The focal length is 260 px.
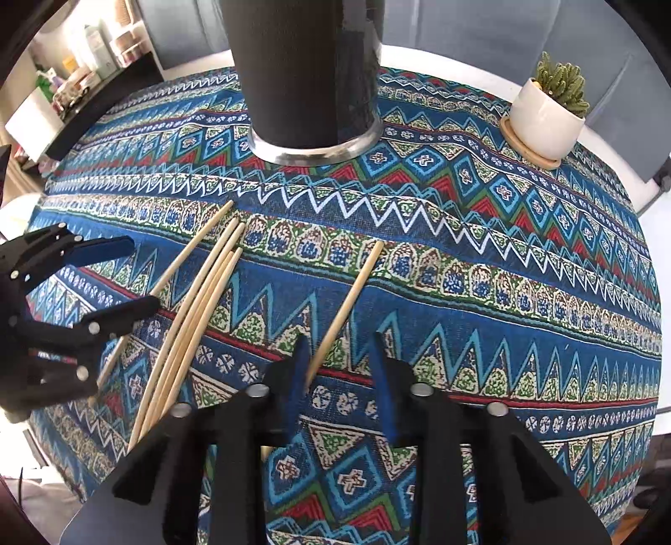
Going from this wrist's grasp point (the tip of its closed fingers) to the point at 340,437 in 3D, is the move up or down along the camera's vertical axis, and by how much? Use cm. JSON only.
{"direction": "down", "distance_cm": 4.3}

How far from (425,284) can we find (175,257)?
16.3cm

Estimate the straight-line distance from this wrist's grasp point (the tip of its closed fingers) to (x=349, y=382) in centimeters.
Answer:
1.8

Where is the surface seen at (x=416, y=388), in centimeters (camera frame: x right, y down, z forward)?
(2.7, 3.6, 7.7)

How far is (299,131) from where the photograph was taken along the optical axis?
158 mm

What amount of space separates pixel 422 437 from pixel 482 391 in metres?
0.08

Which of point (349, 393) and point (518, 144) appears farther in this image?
point (518, 144)

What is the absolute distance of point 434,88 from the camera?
0.23 metres

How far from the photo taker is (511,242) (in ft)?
0.49

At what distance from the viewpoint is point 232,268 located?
0.15m

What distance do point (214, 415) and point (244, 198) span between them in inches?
5.63

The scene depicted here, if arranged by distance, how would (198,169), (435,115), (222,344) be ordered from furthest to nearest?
(435,115) > (198,169) > (222,344)

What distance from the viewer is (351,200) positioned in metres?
0.16

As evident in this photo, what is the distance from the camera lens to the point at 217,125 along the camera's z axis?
21.1 centimetres

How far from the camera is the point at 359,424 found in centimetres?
11.5

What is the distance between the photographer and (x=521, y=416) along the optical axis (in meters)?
0.11

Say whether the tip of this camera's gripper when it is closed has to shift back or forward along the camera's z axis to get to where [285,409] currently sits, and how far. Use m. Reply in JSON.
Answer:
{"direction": "back", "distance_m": 0.057}

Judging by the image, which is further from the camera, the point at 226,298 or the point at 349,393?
the point at 226,298

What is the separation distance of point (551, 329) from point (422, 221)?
0.12 metres

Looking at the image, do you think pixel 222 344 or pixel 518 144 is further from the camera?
pixel 518 144

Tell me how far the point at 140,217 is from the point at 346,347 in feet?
0.65

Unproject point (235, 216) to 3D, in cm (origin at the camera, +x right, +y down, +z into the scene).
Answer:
(-6.7, -4.2, 16.2)

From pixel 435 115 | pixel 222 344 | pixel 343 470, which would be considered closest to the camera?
pixel 343 470

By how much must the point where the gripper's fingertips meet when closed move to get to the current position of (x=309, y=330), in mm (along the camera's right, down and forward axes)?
(-15, -10, 4)

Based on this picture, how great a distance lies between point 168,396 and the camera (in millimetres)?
117

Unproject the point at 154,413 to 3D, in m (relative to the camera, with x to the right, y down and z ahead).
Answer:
(-0.110, 0.082, 0.113)
